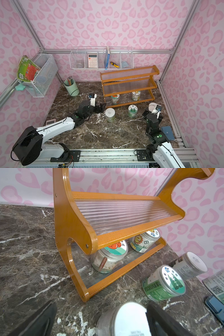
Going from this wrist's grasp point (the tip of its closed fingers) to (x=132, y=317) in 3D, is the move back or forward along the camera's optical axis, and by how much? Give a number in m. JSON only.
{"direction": "forward", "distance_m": 0.071}

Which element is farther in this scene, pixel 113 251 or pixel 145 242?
pixel 145 242

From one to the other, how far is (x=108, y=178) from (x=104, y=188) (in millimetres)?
42

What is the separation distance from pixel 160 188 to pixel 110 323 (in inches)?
29.96

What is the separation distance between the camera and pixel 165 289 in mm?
277

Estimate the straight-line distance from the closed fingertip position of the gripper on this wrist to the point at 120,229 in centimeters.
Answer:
13.9

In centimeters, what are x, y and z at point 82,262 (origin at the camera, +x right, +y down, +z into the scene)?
(-9.3, 3.0, 28.9)

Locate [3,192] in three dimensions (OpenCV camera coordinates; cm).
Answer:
(-38.6, -19.9, 28.8)

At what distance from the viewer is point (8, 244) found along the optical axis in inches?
8.78

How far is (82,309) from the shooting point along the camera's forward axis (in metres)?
0.223

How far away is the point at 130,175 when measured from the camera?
47.8 centimetres

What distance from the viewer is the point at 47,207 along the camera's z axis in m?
0.365

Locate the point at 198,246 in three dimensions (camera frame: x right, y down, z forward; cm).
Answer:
(47.5, -2.8, 58.7)

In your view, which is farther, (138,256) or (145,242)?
(138,256)

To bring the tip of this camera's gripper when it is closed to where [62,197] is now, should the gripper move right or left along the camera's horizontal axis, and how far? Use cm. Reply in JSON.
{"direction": "left", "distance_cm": 7.2}

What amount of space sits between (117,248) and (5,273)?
0.269 metres

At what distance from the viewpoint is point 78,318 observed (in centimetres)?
20.9

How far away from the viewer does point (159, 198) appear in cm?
47.8

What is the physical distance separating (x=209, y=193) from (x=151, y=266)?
0.466 meters

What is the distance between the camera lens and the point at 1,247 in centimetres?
21.2

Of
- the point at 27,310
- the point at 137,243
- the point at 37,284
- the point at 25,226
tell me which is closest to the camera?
the point at 27,310

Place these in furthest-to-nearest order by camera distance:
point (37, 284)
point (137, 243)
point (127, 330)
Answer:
1. point (137, 243)
2. point (37, 284)
3. point (127, 330)

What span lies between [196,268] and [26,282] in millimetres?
522

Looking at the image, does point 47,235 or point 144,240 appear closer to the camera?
point 47,235

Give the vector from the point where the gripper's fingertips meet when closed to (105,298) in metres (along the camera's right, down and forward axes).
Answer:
(-0.008, 0.072, 0.166)

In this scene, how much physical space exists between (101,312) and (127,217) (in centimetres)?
23.3

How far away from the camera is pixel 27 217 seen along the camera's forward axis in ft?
0.961
